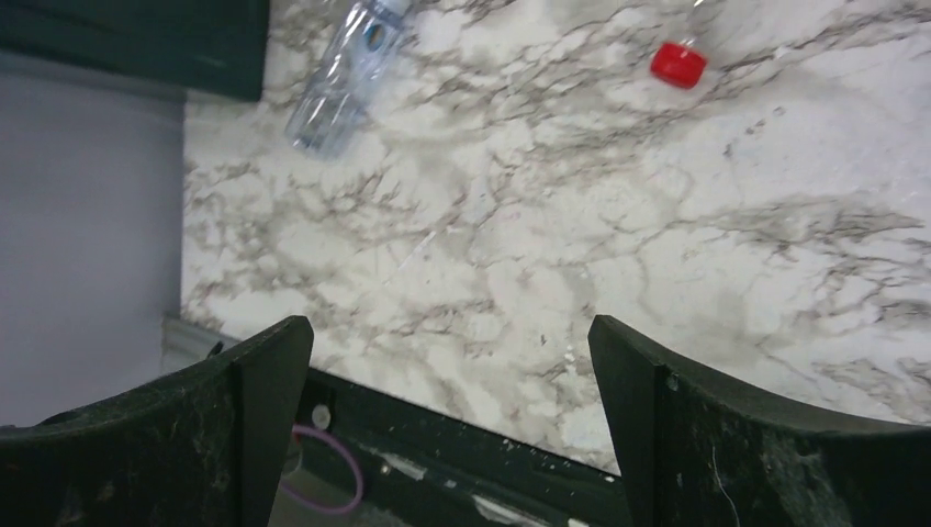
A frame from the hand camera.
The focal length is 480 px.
Prompt: On a round trip from its current spot to the red cap seen at (x=676, y=66) and back, does the gripper's outbound leg head left in the camera view?
a: yes
b: no
Response: b

Prompt: The red cap seen at (x=676, y=66) should sit in the middle of the final image. Trimming is not allowed, only adding canvas: which side, right or left?
a: right
b: left
Response: a

